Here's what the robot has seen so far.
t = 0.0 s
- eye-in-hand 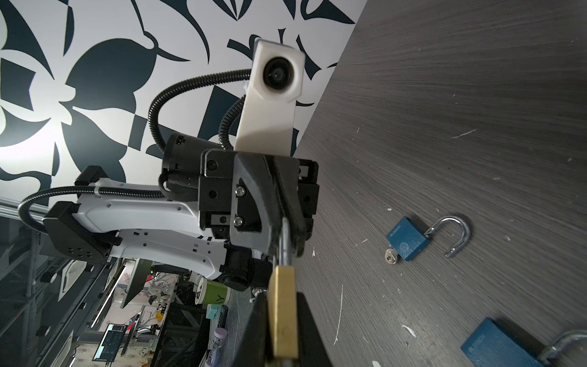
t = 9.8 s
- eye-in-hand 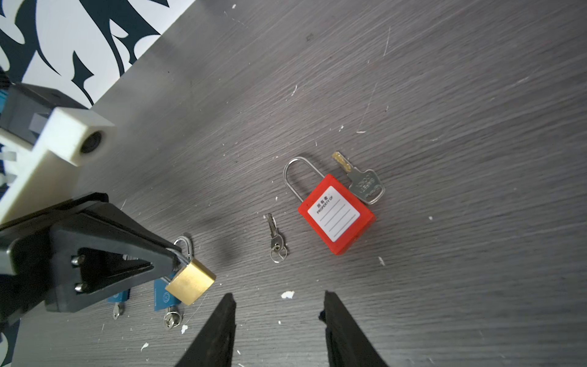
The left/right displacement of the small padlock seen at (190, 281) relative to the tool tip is 7.6 cm left.
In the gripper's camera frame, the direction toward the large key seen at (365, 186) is up.
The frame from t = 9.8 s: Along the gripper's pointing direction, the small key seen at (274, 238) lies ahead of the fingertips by 9.1 cm.
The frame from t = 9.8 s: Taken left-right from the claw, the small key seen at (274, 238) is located 0.3 cm left.
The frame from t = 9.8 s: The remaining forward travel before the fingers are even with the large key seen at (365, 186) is 8.4 cm.
